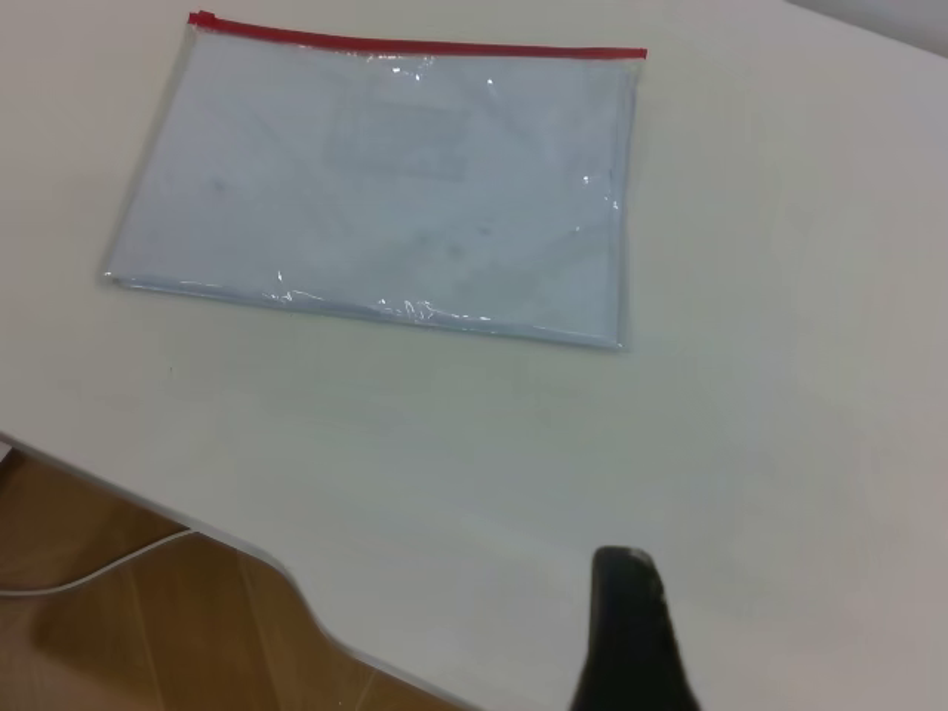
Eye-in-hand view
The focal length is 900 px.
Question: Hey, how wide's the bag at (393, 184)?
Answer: 31 centimeters

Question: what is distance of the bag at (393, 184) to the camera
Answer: 59 centimeters

